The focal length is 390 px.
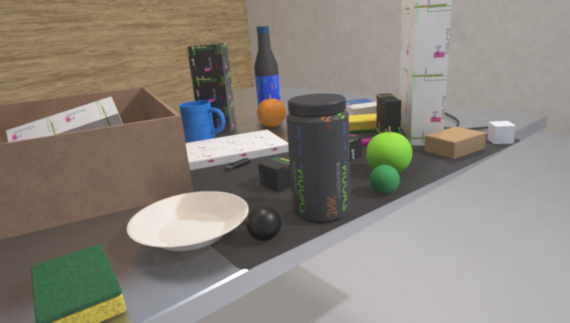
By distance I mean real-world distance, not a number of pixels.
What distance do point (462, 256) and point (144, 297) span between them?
1.64 meters

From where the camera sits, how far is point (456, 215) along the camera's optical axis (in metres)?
2.06

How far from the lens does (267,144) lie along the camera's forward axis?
766mm

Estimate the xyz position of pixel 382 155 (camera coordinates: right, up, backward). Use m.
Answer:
(0.145, 0.008, -0.584)

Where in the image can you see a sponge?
(76, 289)

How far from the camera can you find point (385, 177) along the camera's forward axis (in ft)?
1.73

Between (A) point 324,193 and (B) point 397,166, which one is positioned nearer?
(A) point 324,193

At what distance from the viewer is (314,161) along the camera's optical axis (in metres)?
0.45

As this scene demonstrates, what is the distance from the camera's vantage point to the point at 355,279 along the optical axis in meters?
1.61

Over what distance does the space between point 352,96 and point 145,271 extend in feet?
3.19

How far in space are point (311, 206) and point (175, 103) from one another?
101.3cm

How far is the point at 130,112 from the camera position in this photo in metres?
0.90

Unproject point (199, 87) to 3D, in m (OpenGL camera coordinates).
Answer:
(-0.194, 0.168, -0.902)

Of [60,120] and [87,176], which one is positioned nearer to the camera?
[87,176]

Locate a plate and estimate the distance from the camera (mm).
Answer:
(187, 220), 506 mm

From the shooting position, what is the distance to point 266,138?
808mm

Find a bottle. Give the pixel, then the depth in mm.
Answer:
(265, 68), 960 mm

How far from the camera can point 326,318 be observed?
1413 mm

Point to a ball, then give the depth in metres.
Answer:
[263,223], 0.431 metres

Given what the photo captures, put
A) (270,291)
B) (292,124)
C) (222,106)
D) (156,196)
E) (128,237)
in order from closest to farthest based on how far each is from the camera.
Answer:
(292,124) < (128,237) < (156,196) < (222,106) < (270,291)

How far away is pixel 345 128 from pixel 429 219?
176.4 cm
